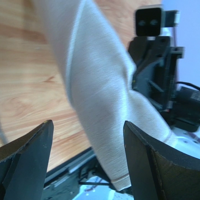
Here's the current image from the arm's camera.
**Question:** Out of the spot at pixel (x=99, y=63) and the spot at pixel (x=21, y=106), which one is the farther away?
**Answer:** the spot at pixel (x=21, y=106)

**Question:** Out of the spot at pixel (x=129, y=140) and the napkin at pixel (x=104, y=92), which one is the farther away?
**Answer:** the napkin at pixel (x=104, y=92)

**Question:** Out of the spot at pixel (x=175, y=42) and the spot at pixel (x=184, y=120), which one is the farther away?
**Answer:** the spot at pixel (x=175, y=42)

